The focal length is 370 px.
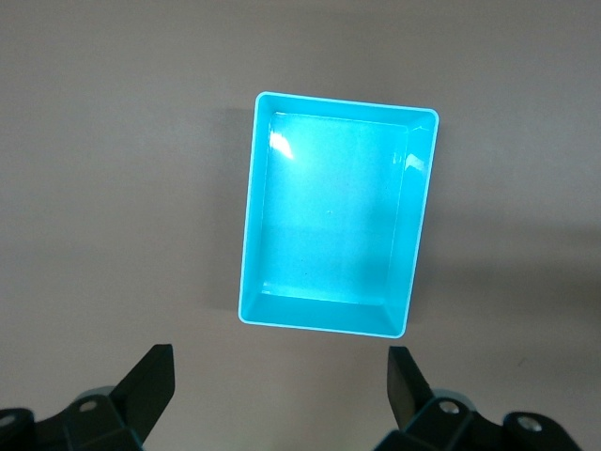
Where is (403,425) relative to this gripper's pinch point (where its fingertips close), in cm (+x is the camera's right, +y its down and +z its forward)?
(4.4, 0.4, -4.2)

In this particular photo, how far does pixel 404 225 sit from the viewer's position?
0.560 meters

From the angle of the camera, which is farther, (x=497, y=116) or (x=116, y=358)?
(x=116, y=358)

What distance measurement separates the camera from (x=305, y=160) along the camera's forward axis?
58.5 cm

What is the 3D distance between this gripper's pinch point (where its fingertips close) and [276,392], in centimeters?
54.1

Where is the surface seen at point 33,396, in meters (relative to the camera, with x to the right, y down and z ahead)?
(-0.491, 0.302, 0.656)

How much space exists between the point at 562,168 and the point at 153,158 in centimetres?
66.1

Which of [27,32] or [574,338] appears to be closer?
[27,32]

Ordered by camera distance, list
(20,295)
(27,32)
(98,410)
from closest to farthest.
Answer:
(98,410), (27,32), (20,295)

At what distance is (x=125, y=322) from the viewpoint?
633 mm

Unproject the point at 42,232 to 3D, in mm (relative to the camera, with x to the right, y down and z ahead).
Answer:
(-439, 5, 607)

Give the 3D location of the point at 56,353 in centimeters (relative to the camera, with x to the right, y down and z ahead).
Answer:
(-44.0, 22.1, 64.3)

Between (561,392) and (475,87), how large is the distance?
556 mm

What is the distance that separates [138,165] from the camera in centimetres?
58.8

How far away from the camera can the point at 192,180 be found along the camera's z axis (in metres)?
0.592

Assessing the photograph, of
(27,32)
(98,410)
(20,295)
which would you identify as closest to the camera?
(98,410)

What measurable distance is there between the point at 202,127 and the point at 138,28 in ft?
0.572

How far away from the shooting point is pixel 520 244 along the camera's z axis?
1.985ft

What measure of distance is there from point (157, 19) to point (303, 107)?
0.877 ft

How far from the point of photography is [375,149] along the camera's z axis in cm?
58.1

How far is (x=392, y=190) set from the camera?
59.2cm

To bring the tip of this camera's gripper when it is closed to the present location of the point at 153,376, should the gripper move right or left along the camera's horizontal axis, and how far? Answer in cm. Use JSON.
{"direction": "left", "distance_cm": 4.4}

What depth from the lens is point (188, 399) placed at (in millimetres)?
657

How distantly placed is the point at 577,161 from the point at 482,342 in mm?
338

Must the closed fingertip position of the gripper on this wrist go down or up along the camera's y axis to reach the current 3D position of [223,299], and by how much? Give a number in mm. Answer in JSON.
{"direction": "down", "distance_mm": 57}

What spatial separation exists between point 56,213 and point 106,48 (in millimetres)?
279
